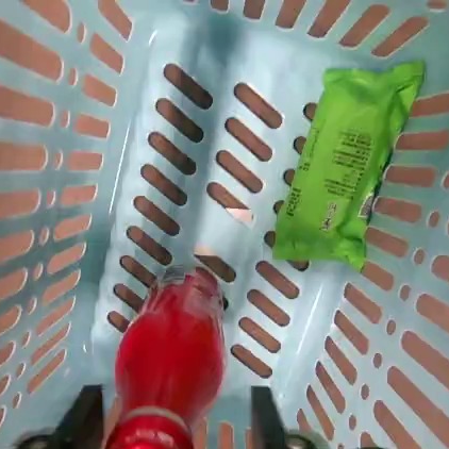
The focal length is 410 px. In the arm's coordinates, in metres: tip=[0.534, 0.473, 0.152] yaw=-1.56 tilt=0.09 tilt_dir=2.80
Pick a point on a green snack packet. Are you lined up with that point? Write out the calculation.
Green snack packet: pixel (344, 164)
Spot straight below the gripper: (178, 401)
Error right in the picture ≈ 0.086 m
Error up in the picture ≈ 0.088 m
Picture right, in the arm's axes = (cos(yaw), sin(yaw)) = (cos(-1.56), sin(-1.56)) = (0.011, -1.000)
Picture up, in the arm's axes = (-sin(yaw), cos(yaw)) = (1.000, 0.011)
Move = error right * picture right + error up * picture up = 0.086 * (0.011, -1.000) + 0.088 * (1.000, 0.011) = (0.089, -0.085) m
New position = tip + move = (0.534, 0.473) + (0.089, -0.085) = (0.623, 0.388) m
Length of the move = sqrt(0.089^2 + (-0.085)^2) = 0.123 m
Lined up (within 0.02 m)? 0.123 >= 0.02, so no
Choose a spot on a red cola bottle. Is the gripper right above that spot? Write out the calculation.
Red cola bottle: pixel (169, 372)
Spot straight below the gripper: (178, 401)
Error right in the picture ≈ -0.003 m
Error up in the picture ≈ 0.011 m
Picture right, in the arm's axes = (cos(yaw), sin(yaw)) = (cos(-1.56), sin(-1.56)) = (0.011, -1.000)
Picture up, in the arm's axes = (-sin(yaw), cos(yaw)) = (1.000, 0.011)
Move = error right * picture right + error up * picture up = -0.003 * (0.011, -1.000) + 0.011 * (1.000, 0.011) = (0.011, 0.003) m
New position = tip + move = (0.534, 0.473) + (0.011, 0.003) = (0.545, 0.476) m
Length of the move = sqrt(0.011^2 + 0.003^2) = 0.011 m
Lined up (within 0.02 m)? 0.011 < 0.02, so yes
